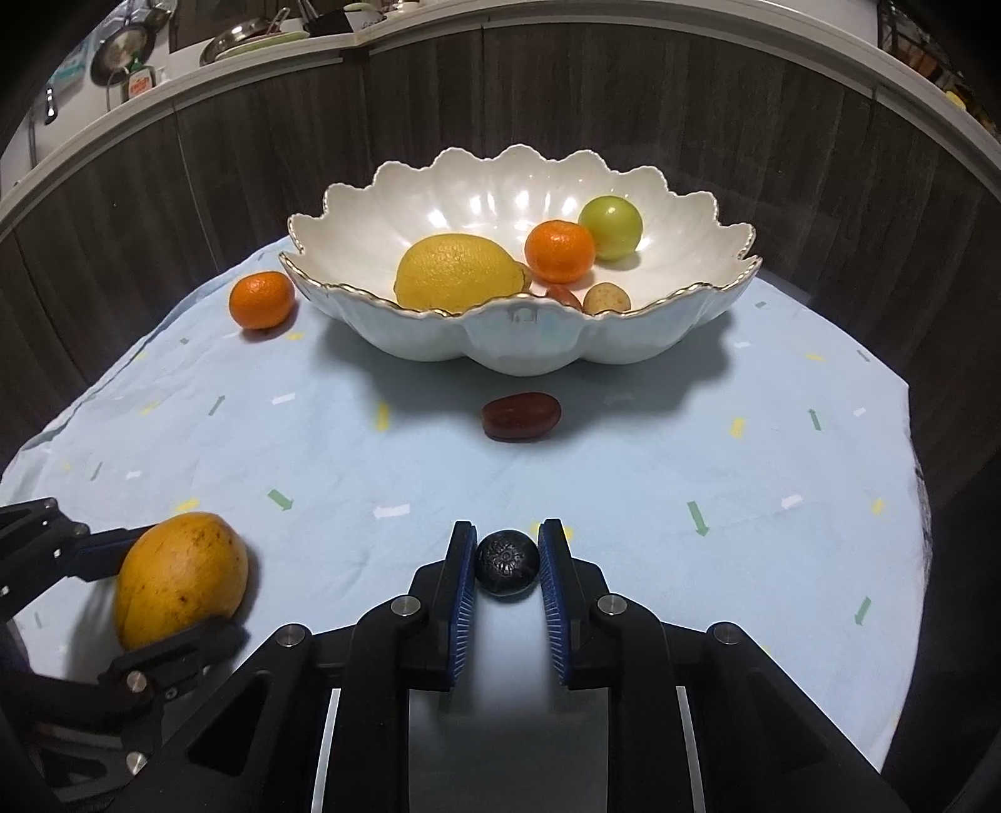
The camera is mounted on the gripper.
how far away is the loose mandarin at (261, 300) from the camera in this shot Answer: 195 millimeters or so.
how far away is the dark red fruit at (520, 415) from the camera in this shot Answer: 158 millimeters or so.
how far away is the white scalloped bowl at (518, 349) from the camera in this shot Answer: 133 millimeters or so.
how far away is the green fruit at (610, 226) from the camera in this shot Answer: 227 millimeters or so.
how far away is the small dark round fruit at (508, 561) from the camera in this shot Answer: 115 millimeters or so.
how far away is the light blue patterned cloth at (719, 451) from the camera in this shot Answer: 158 millimeters or so.
